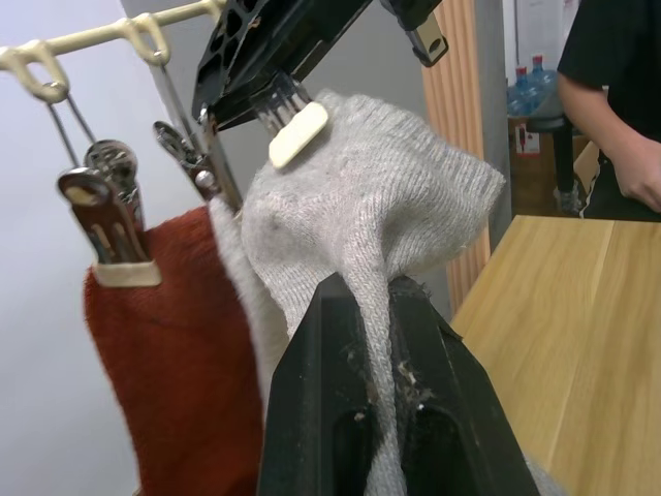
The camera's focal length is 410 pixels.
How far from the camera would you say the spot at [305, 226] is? 104 mm.
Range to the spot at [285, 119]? 127 mm.
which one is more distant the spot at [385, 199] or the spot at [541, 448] The spot at [541, 448].
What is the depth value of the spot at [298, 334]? 70 mm.
